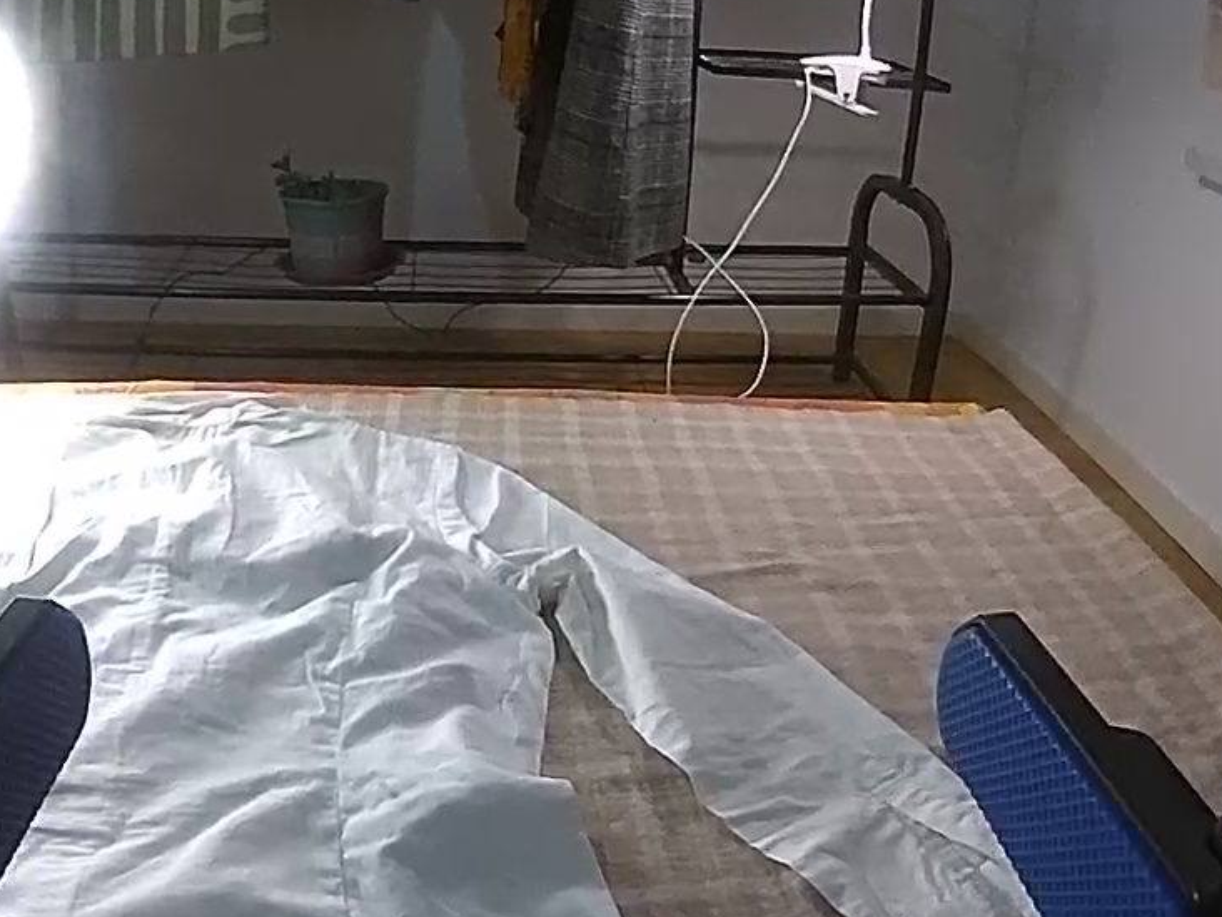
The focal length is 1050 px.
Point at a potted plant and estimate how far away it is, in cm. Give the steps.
Location: (334, 221)
Endpoints: (330, 172), (330, 283)
Size in pixels = 283 - 172 = 111 px
Actual size ≈ 15.5 cm
Distance from the camera = focal length * actual size / size in pixels = 1050 * 15.5 / 111 = 146.6 cm
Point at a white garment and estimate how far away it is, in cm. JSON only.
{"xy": [297, 906], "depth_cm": 38.4}
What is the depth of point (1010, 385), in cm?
182.1
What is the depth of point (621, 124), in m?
1.181
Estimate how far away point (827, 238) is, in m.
1.893
